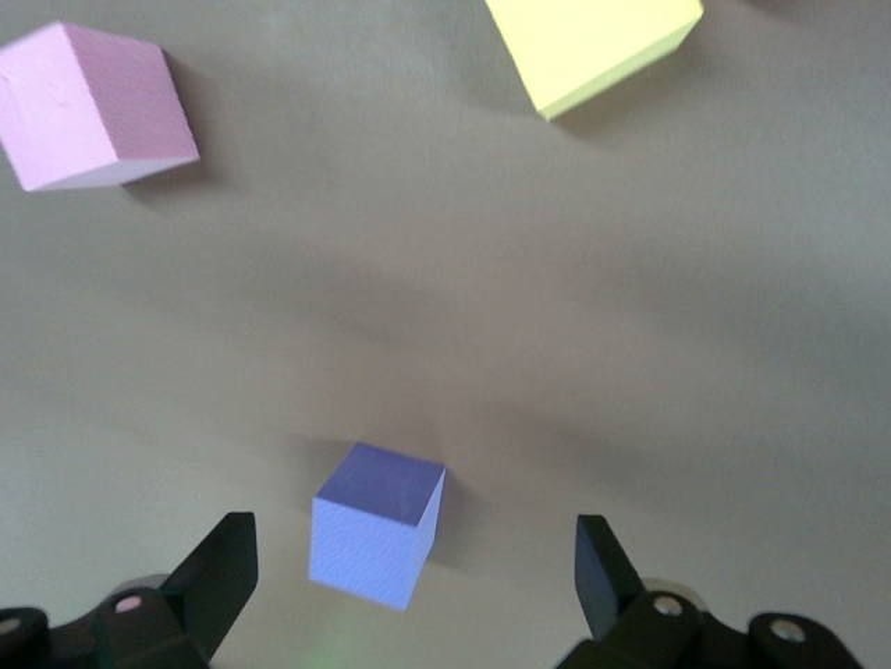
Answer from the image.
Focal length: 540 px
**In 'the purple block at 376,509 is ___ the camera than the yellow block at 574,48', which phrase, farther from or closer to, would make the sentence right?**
farther from

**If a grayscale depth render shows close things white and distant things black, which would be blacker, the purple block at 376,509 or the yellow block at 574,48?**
the purple block

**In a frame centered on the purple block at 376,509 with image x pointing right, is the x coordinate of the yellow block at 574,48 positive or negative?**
positive

